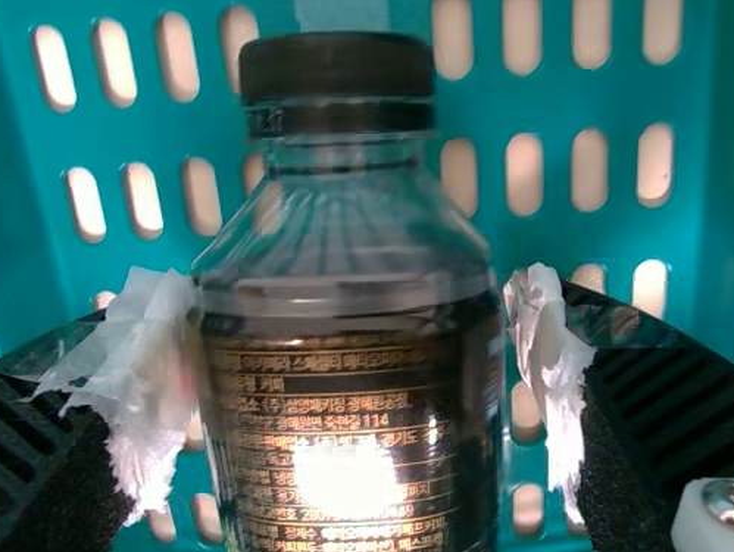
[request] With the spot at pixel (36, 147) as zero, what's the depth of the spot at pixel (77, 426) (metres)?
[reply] -0.09 m
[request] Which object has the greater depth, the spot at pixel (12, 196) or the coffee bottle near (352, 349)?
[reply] the spot at pixel (12, 196)
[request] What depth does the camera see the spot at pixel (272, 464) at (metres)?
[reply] 0.10 m
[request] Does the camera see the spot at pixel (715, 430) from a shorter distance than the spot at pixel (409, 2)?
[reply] yep
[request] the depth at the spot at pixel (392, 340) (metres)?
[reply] 0.09 m
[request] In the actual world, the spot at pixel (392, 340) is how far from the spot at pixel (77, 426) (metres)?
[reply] 0.05 m
